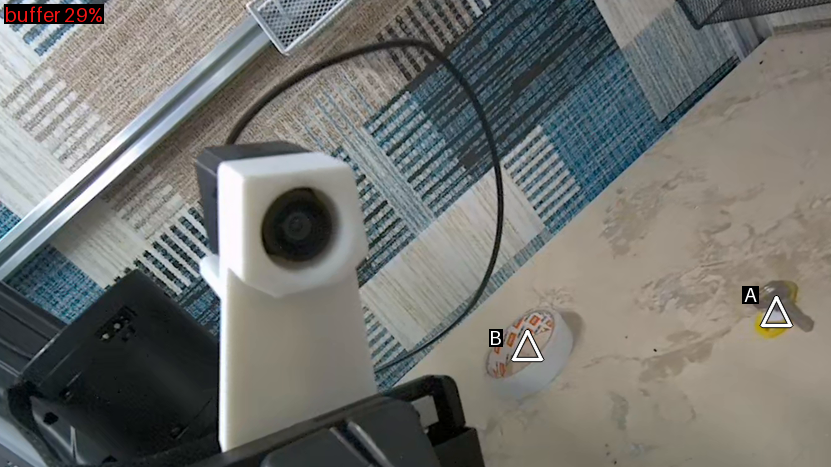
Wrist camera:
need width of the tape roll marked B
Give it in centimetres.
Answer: 8.5 centimetres
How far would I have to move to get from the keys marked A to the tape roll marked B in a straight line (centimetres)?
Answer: 21.7 centimetres
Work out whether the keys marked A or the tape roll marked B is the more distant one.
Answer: the tape roll
